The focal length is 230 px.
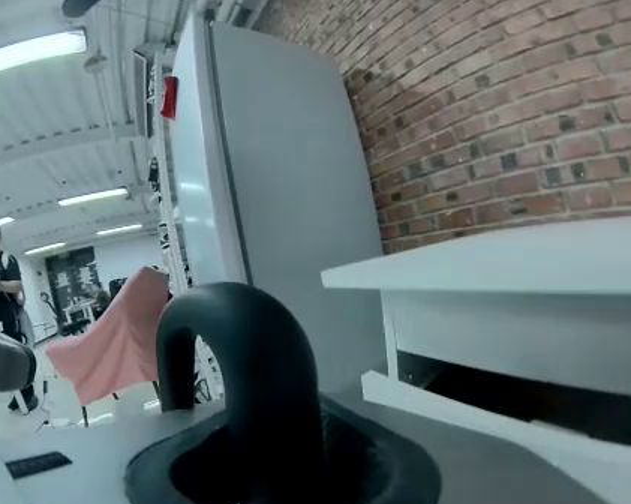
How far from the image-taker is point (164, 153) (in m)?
0.85

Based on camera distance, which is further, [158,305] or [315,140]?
[158,305]

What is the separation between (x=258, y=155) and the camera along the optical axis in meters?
0.53

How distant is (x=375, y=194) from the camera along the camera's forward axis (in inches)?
33.90

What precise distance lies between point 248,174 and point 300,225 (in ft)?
0.59

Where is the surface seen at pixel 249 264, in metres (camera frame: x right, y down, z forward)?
(-0.143, 0.026, 0.477)

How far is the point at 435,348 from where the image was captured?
178 millimetres

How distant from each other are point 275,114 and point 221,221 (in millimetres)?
348

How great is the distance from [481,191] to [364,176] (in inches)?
14.43

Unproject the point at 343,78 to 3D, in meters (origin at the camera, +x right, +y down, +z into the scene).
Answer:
(0.136, -0.736, 0.863)

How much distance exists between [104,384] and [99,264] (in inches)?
170.79

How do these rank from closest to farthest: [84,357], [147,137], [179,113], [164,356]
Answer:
1. [164,356]
2. [179,113]
3. [84,357]
4. [147,137]

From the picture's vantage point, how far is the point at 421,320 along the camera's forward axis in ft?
0.62

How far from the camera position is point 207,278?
22.68 inches

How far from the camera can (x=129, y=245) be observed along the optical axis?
3926mm

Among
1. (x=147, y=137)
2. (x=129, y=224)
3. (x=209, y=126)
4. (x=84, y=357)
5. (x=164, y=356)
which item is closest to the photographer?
(x=164, y=356)

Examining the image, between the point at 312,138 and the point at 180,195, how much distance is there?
0.52 meters

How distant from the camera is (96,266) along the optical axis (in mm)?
3433

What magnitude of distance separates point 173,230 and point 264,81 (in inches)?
26.37

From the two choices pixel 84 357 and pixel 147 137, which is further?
pixel 147 137

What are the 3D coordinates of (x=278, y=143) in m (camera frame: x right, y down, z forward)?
(-0.092, -0.286, 0.565)

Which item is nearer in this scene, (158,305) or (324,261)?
(324,261)

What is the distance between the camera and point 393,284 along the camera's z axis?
5.51 inches
